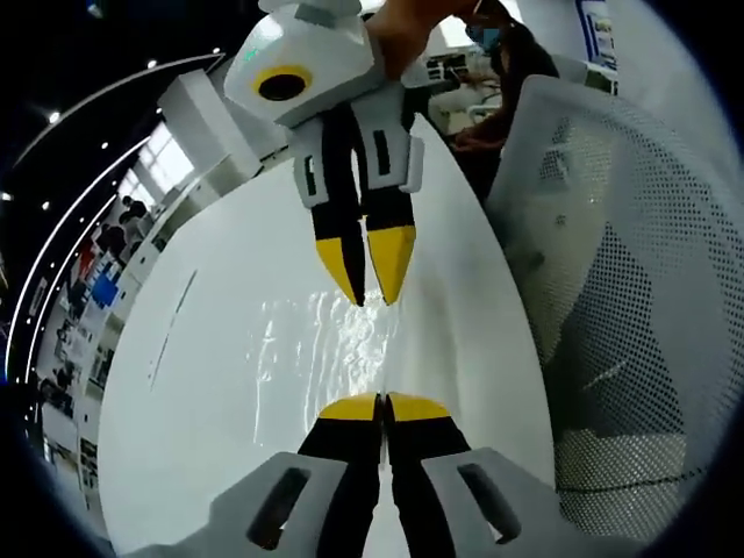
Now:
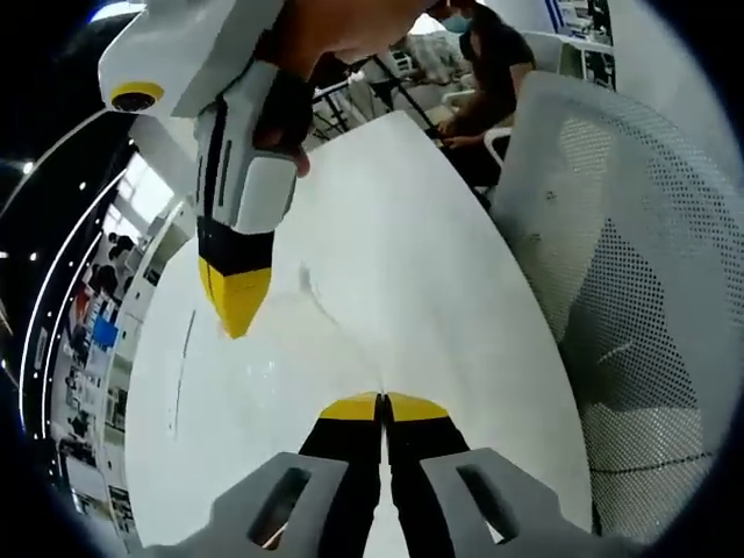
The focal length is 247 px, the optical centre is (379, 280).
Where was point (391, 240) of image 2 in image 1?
hidden
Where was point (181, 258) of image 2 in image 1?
[191, 223]
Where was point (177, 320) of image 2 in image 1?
[177, 279]
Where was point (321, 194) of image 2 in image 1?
hidden
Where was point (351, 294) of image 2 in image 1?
hidden
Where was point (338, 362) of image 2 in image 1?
[328, 329]
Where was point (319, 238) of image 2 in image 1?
hidden
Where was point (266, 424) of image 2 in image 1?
[246, 383]
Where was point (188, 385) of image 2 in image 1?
[176, 340]
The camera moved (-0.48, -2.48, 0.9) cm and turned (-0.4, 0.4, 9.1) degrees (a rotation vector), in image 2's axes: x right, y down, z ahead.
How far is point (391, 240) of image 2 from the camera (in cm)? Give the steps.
Match in image 1: hidden, so can't triangulate
Depth ≈ 28.2 cm
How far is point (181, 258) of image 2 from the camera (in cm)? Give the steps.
Match in image 1: (191, 223)
Lens distortion: too large to triangulate
Depth ≈ 70.6 cm
